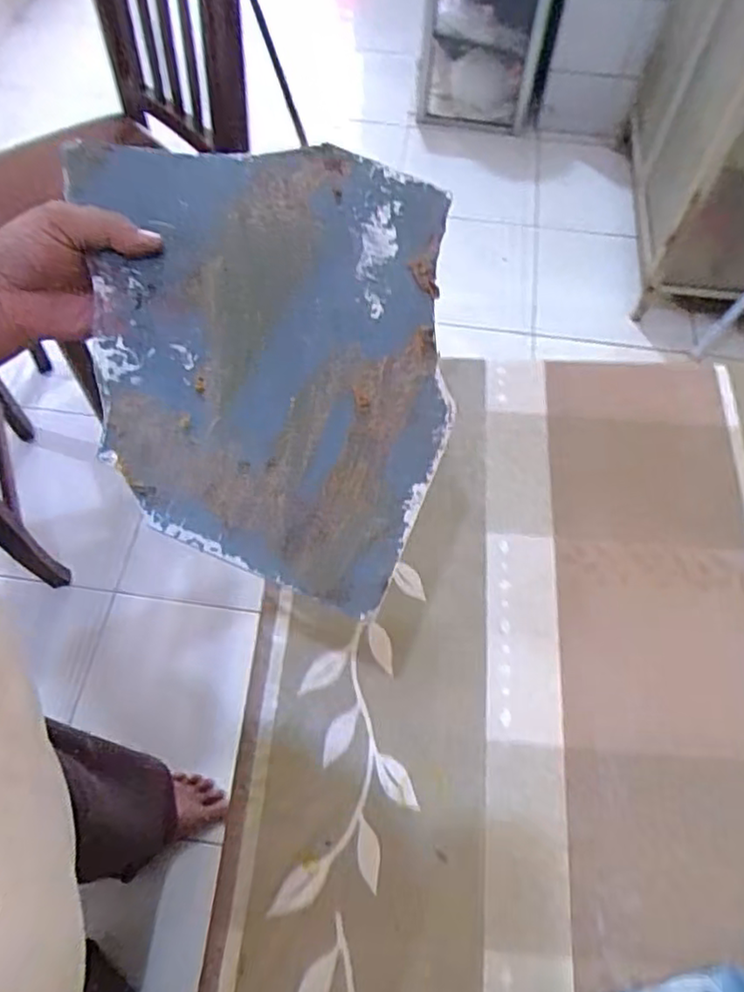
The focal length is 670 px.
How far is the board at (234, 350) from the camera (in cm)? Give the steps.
Endpoints: (332, 144), (332, 605)
True size ≈ 27.4 cm
Apparent size = 605 - 144 = 461 px
Distance = focal length × true size / apparent size = 670 × 27.4 / 461 = 39.8 cm
